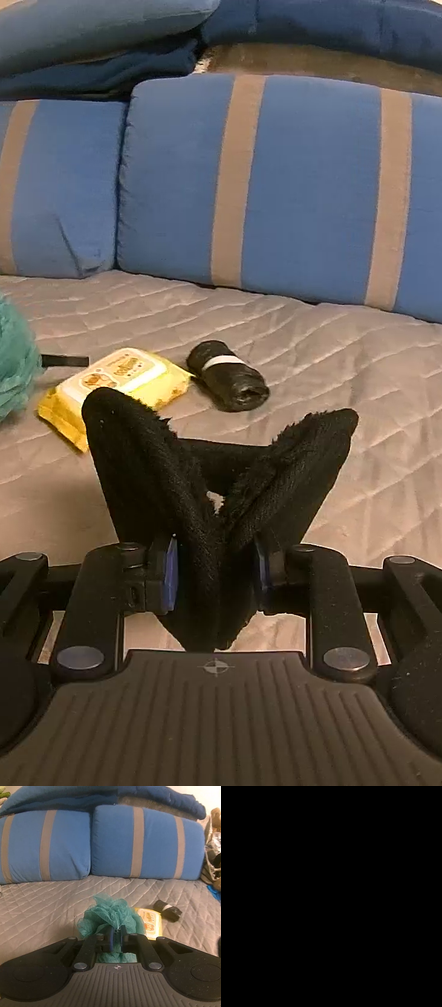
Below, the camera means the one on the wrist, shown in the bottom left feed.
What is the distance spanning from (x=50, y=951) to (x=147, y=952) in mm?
64

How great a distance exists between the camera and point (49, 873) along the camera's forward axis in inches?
19.35

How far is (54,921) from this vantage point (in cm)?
33.9

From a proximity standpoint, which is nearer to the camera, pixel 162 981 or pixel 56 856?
pixel 162 981

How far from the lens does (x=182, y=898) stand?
44.8cm

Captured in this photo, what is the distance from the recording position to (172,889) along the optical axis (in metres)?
0.486

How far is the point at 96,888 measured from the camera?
0.481 metres

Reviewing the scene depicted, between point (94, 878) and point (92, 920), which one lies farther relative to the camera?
point (94, 878)

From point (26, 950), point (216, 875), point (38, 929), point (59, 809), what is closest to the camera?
point (26, 950)

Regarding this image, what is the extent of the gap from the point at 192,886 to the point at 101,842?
47.5 cm

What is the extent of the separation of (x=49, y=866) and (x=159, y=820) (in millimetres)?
516

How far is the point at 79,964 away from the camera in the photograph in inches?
2.39

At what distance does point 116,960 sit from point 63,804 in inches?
22.83

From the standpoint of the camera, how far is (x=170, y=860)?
519mm

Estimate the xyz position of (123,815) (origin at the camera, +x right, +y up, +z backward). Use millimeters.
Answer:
(48, 341, -451)

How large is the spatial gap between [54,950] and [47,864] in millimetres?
482

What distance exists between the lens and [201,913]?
380 millimetres

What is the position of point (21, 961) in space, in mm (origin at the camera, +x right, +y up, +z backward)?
(-55, -39, -55)

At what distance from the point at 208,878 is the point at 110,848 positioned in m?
0.551

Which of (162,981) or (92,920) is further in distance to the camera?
(92,920)

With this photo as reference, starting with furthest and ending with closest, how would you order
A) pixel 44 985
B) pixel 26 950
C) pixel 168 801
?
pixel 168 801 → pixel 26 950 → pixel 44 985

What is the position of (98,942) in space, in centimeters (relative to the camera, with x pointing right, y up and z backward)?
(-1.0, -3.5, -9.3)

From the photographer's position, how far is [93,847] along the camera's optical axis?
1.648 ft
